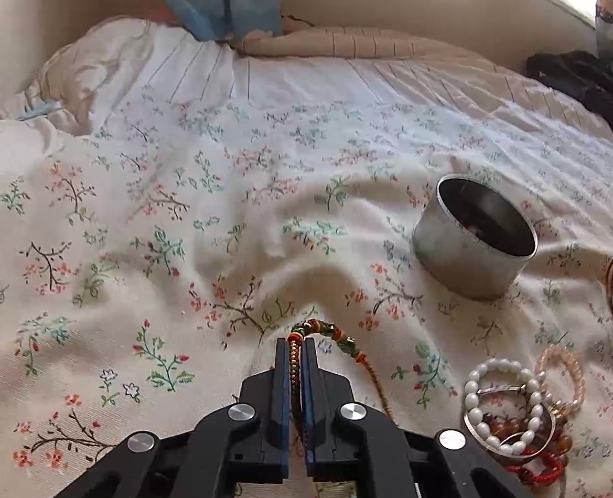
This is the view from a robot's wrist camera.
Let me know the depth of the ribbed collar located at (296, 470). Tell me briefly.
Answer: I can't find the ribbed collar in this picture.
